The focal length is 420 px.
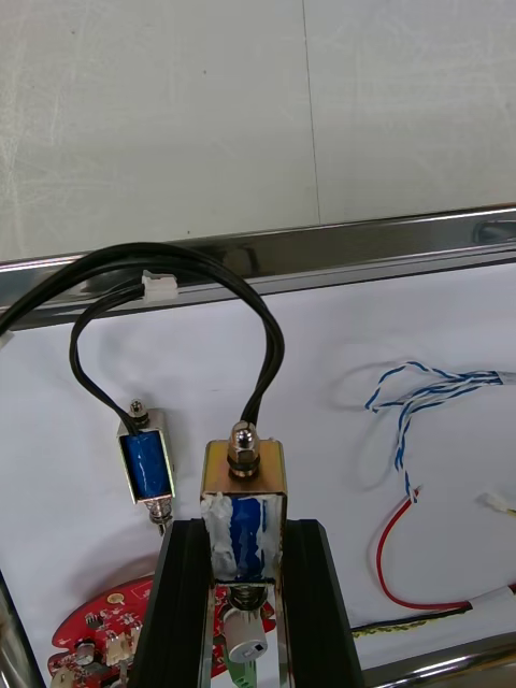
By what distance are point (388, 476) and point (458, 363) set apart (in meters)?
0.057

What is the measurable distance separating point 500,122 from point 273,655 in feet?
0.826

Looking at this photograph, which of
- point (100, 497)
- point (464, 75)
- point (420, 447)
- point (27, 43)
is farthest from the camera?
point (420, 447)

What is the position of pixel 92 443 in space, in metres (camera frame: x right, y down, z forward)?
(-0.056, 0.040, 0.153)

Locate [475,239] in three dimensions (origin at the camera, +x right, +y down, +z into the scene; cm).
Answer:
(6.7, -2.8, 12.4)

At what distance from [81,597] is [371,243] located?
0.589ft

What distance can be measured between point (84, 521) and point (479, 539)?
18.5 cm

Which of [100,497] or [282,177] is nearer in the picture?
[282,177]

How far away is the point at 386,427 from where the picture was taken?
0.572ft

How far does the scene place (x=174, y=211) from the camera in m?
0.136

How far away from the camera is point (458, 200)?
151mm

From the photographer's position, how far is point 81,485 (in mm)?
158

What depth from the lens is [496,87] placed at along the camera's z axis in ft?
0.465

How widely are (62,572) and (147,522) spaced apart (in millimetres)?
40

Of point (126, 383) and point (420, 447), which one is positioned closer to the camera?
point (126, 383)

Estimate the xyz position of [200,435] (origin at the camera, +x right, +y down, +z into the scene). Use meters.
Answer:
(-0.018, 0.039, 0.160)

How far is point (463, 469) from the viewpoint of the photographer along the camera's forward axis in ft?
0.621

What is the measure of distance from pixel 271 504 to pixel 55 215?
106mm

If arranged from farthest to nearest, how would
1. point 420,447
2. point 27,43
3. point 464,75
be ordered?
point 420,447 → point 464,75 → point 27,43

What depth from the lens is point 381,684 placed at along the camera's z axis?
0.719 ft

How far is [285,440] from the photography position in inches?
6.60

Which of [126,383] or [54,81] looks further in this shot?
[126,383]

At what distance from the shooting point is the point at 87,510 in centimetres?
16.1
